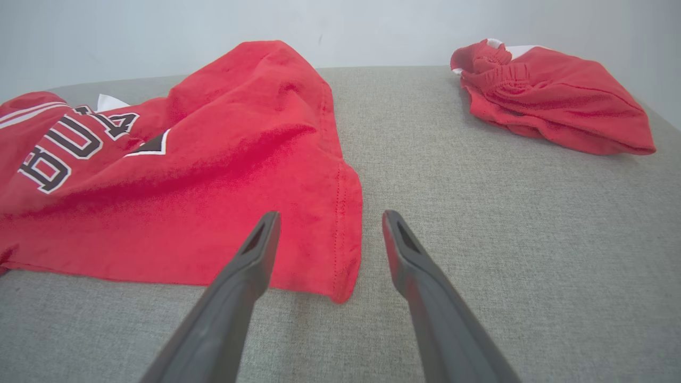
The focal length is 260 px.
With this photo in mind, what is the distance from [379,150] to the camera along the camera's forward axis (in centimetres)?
22.2

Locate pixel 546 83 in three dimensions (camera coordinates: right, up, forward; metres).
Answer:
(0.184, 0.096, 0.225)

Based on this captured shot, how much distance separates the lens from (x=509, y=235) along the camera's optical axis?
163mm

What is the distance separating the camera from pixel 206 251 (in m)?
0.169

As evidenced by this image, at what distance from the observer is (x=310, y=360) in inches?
5.08

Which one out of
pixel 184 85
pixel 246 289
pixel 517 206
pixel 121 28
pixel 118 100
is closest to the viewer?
pixel 246 289

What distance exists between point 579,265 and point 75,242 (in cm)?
33.0

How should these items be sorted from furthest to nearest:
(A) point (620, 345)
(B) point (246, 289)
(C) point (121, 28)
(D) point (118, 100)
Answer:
1. (C) point (121, 28)
2. (D) point (118, 100)
3. (A) point (620, 345)
4. (B) point (246, 289)

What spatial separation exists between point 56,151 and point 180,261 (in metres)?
0.137

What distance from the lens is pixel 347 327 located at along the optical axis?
0.449 ft

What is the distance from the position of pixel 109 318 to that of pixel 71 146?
0.140 metres

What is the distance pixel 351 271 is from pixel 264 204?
7.6 centimetres

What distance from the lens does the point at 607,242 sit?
15.6 cm

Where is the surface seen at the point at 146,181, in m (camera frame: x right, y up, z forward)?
(-0.135, 0.007, 0.179)

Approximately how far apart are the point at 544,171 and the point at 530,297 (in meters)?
0.108

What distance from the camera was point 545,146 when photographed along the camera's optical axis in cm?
21.7

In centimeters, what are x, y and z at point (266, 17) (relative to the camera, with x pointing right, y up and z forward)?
(-13.9, 33.0, 48.9)

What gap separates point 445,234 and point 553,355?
0.077m

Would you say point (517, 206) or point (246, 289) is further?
point (517, 206)

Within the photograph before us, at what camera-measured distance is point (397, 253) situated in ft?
0.288

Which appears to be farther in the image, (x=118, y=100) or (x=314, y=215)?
(x=118, y=100)

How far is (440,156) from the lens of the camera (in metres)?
0.213

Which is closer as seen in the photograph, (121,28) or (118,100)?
(118,100)
